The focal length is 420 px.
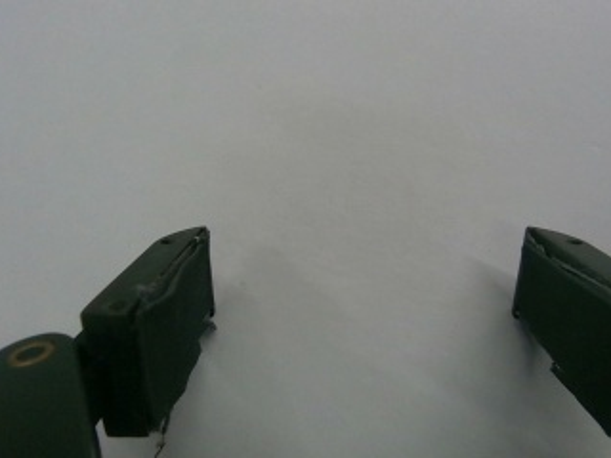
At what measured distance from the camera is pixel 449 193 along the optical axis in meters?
0.12

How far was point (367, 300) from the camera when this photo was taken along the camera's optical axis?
0.351 feet

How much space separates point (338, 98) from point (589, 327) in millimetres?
104

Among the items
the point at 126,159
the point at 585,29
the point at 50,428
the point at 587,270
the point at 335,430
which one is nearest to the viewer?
the point at 50,428

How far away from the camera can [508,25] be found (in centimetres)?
15.8

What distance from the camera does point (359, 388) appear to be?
0.10 metres

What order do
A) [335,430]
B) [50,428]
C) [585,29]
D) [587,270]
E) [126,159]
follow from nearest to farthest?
[50,428] < [587,270] < [335,430] < [126,159] < [585,29]

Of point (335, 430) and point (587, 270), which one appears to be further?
point (335, 430)

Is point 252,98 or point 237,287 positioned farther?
point 252,98

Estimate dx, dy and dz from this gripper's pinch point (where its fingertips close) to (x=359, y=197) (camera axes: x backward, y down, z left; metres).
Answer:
(-0.011, -0.016, -0.001)

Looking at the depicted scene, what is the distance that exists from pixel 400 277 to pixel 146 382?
0.07 m

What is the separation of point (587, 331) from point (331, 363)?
0.06 meters

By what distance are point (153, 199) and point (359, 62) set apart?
0.09 m

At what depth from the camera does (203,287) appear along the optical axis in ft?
0.28

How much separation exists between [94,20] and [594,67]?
0.19 meters

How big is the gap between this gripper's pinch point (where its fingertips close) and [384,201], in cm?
1.9

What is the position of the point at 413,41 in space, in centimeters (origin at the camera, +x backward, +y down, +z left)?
(-15.6, -7.2, -4.1)

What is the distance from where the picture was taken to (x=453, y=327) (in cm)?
10.2

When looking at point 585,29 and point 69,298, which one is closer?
point 69,298

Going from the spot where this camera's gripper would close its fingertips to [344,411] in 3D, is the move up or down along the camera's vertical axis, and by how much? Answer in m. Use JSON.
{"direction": "down", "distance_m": 0.036}

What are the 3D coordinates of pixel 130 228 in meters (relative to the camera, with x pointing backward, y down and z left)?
(-0.122, 0.000, 0.050)

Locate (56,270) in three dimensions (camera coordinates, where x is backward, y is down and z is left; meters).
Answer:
(-0.117, 0.011, 0.068)

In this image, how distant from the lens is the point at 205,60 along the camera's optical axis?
156 millimetres

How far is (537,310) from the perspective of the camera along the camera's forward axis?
8.0cm

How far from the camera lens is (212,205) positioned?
124 mm

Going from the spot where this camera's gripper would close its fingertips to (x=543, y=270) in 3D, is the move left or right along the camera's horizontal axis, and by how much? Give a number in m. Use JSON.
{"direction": "right", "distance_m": 0.031}
